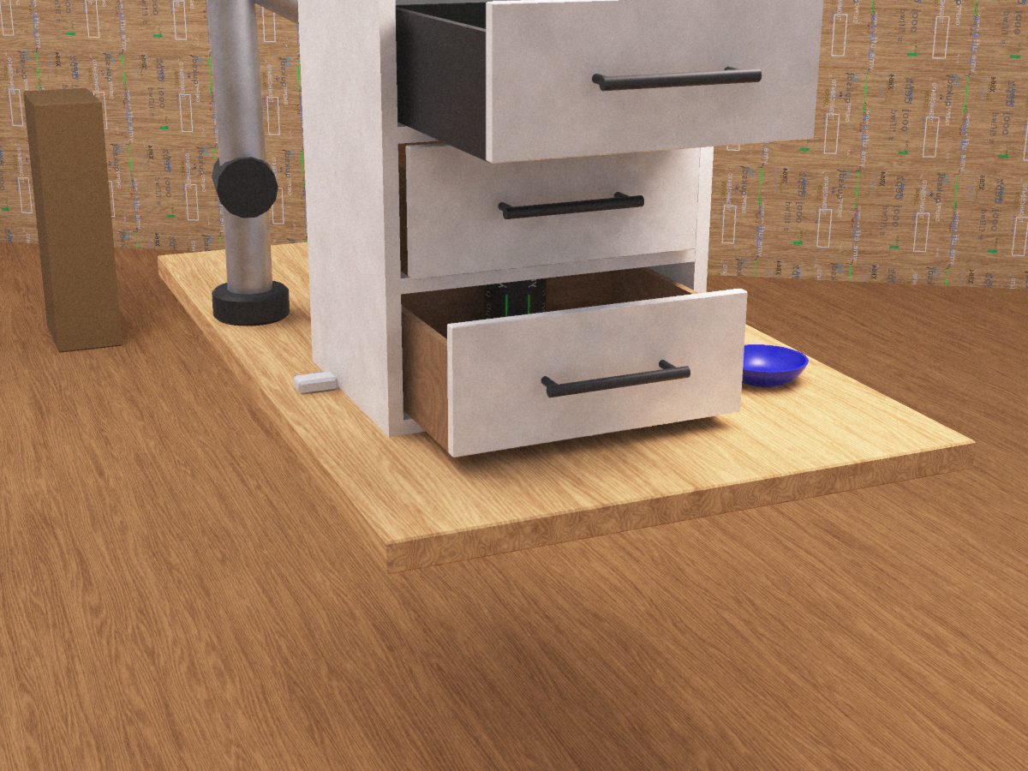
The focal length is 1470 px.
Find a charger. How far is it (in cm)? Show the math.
Location: (315, 382)
Edges: (294, 385), (337, 379)
Size in the image = sqrt((337 - 294)^2 + (385 - 379)^2) = 43 px
Real size: about 4.5 cm
Depth = focal length * real size / size in the image = 1470 * 4.5 / 43 = 153.8 cm
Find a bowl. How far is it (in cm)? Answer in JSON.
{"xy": [771, 365], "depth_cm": 160.9}
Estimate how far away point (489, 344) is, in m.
1.308
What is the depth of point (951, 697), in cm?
217.5
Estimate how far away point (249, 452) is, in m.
3.067
